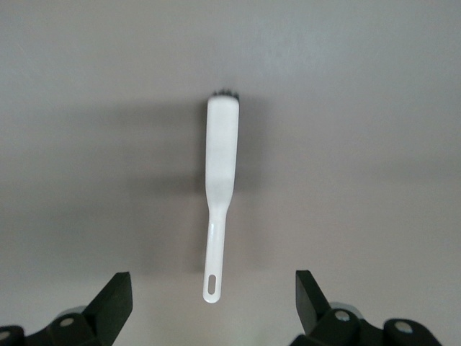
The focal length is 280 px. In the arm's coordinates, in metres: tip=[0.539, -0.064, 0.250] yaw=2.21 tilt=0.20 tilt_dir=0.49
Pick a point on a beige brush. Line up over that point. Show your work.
Beige brush: at (220, 158)
Spot straight below the gripper: (227, 168)
Offset right in the image: about -0.008 m
Offset up in the image: about 0.014 m
Image right, in the arm's axes = (cos(yaw), sin(yaw)) = (cos(2.21), sin(2.21)) = (-0.597, 0.803)
Image up, in the arm's axes = (-sin(yaw), cos(yaw)) = (-0.803, -0.597)
Move = offset right * image right + offset up * image up = -0.008 * (-0.597, 0.803) + 0.014 * (-0.803, -0.597) = (-0.006, -0.015) m
New position = tip + move = (0.539, -0.064) + (-0.006, -0.015) = (0.533, -0.079) m
Distance to move = sqrt((-0.006)^2 + (-0.015)^2) = 0.016 m
Already lined up (within 0.02 m)? 0.016 < 0.02, so yes
